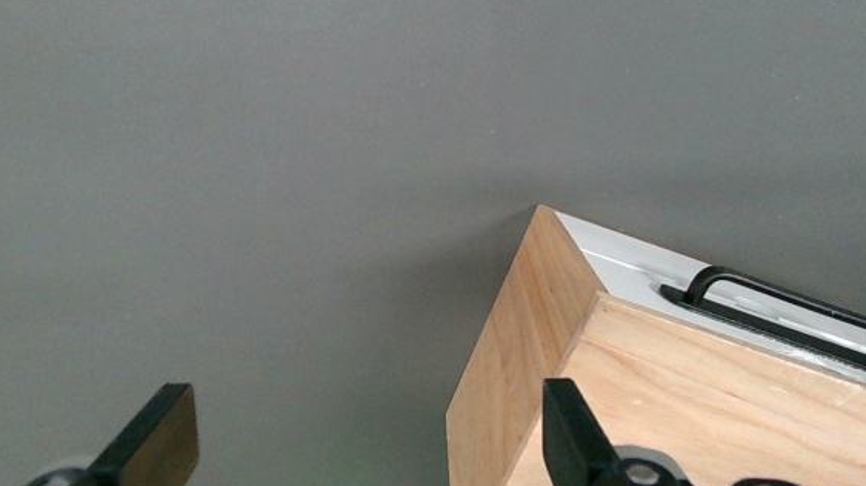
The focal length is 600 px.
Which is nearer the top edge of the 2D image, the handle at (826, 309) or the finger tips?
the handle at (826, 309)
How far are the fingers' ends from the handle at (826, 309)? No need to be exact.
~42 centimeters
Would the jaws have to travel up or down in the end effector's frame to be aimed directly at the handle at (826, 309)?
down
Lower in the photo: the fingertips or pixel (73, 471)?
pixel (73, 471)
